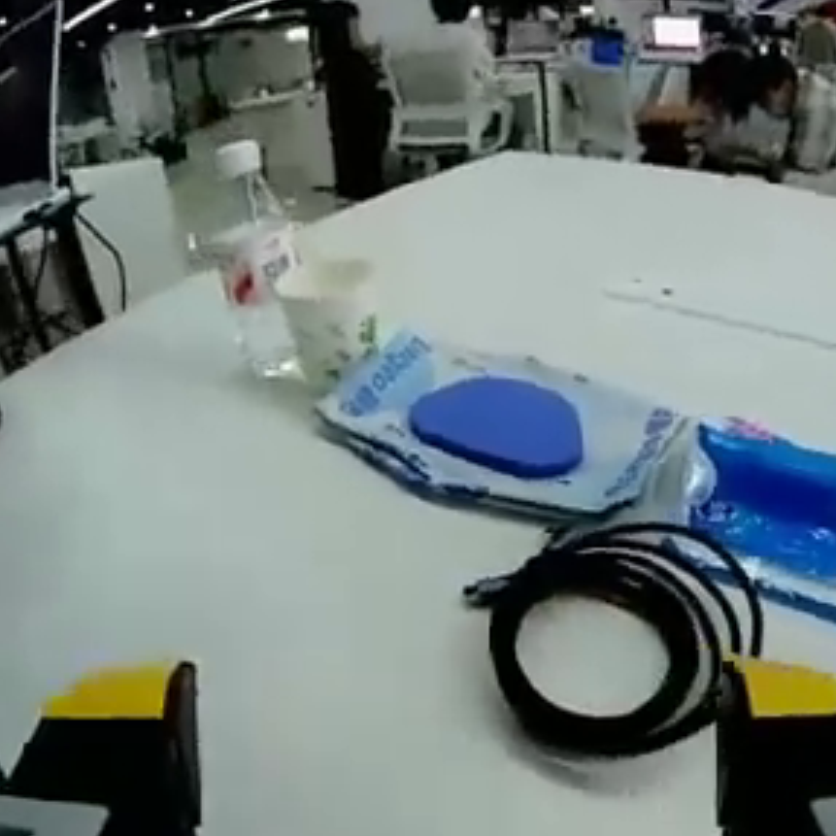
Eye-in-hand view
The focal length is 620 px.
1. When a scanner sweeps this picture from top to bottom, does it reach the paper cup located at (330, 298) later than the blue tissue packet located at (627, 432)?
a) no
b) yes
a
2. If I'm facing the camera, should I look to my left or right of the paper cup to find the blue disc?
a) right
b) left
b
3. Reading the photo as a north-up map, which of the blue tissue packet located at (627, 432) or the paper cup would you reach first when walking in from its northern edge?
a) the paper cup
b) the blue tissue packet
a
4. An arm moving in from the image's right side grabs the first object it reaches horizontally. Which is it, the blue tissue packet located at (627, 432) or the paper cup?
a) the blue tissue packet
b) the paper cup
a
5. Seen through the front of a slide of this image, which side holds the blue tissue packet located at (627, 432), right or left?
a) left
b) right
b
